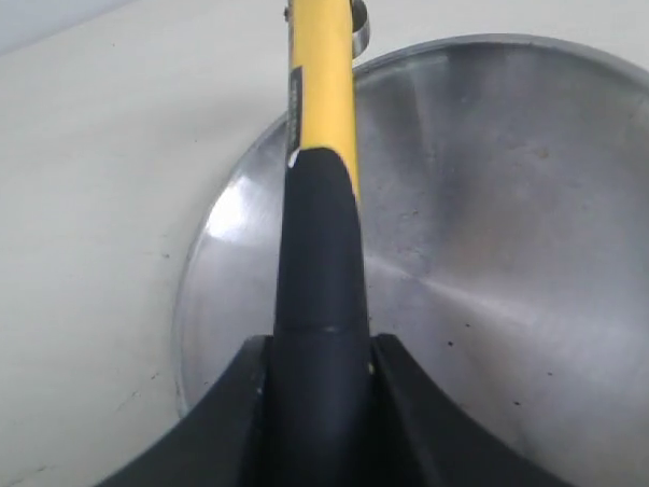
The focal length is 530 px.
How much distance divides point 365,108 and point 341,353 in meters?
0.162

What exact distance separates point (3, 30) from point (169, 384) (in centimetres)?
41.3

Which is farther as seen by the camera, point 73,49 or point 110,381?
point 73,49

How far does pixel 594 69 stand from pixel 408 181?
0.076m

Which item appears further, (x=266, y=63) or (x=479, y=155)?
(x=266, y=63)

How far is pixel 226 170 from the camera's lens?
28.2 cm

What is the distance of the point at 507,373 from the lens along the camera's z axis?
0.564 feet

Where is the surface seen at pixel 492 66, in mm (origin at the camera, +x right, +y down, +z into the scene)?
(66, -70, 208)

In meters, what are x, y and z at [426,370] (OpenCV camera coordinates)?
(0.035, 0.043, 0.183)

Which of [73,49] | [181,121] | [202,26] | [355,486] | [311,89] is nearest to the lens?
[355,486]

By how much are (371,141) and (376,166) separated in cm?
1.2

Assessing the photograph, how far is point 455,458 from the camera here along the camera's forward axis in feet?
0.236

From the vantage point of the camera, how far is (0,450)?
0.270 meters

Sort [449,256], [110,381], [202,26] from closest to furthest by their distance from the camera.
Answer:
[449,256]
[110,381]
[202,26]

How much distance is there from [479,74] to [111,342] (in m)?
0.211

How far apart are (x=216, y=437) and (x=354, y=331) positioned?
1.25 inches

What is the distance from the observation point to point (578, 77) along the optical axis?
18.7 cm

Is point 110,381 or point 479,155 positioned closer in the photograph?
point 479,155

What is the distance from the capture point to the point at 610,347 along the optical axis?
0.160m

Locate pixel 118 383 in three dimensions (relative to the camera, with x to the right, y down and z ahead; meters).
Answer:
(-0.096, 0.065, 0.251)

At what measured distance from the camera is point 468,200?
0.202m

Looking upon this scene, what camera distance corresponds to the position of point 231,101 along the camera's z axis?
30.7 cm

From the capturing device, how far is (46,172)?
0.372 meters
